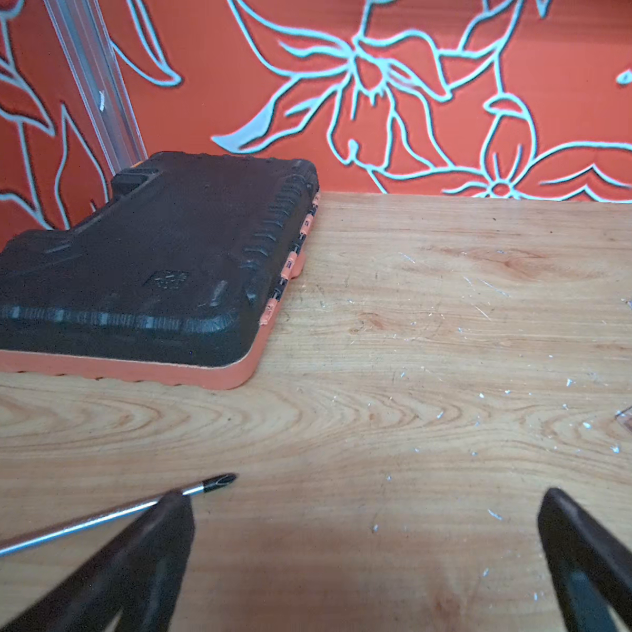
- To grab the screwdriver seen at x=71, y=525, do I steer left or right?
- From what I can see, left.
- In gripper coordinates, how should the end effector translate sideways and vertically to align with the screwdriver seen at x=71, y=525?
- It's 0.140 meters left and 0.076 meters down in the gripper's frame.
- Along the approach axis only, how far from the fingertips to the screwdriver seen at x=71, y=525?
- Around 0.044 meters forward.
